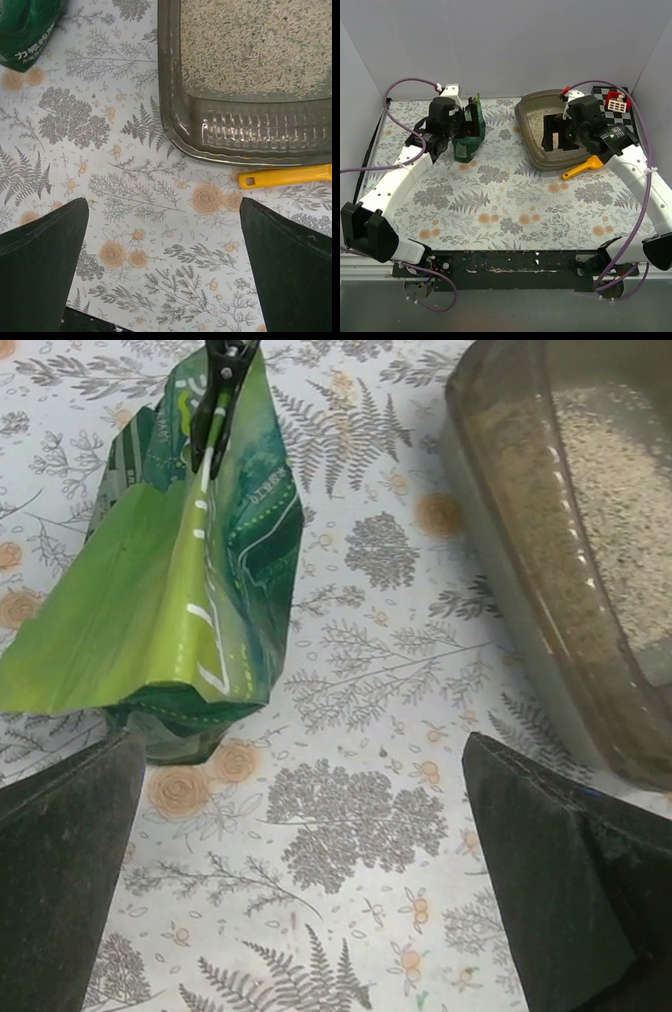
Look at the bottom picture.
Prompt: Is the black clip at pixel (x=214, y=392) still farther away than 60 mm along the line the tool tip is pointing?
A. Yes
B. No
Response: A

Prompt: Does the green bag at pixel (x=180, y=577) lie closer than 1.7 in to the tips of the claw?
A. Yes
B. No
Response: B

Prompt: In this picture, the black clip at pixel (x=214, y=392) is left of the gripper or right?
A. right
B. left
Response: B

